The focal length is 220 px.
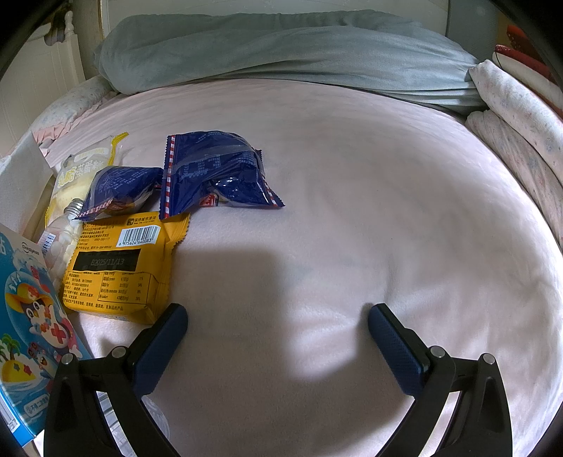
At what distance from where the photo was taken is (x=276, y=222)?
0.123 m

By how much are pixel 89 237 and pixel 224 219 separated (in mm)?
90

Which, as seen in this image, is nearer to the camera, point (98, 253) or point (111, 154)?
point (98, 253)

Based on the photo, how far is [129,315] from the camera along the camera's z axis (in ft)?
0.260

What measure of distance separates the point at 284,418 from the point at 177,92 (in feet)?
1.617

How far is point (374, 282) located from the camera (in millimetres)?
101

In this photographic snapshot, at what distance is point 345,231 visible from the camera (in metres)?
0.119

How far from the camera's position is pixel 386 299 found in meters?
0.095

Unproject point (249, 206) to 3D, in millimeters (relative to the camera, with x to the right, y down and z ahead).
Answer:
(-15, -22, 130)

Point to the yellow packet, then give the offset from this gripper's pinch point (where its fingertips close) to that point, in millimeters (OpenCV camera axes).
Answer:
(119, 266), offset (-80, -24, -39)

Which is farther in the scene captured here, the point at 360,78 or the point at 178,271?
the point at 360,78

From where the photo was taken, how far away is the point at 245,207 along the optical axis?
5.10 inches

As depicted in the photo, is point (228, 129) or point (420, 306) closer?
point (420, 306)

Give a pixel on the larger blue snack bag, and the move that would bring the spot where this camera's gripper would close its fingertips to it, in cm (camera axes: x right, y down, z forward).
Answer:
(214, 172), offset (-3.4, -7.6, -1.6)

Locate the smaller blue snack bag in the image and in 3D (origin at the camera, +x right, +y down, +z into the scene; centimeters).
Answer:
(119, 186), at (-8.8, -3.2, 9.7)

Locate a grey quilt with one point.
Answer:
(281,49)

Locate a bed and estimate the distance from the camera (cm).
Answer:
[352, 183], 14.4 cm

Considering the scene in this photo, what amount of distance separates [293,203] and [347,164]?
6.6 cm

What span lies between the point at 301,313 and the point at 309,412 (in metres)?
0.046

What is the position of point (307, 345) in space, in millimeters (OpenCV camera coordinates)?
(14, 43, 85)

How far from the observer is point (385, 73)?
0.924 feet

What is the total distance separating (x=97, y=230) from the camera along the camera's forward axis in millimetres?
101
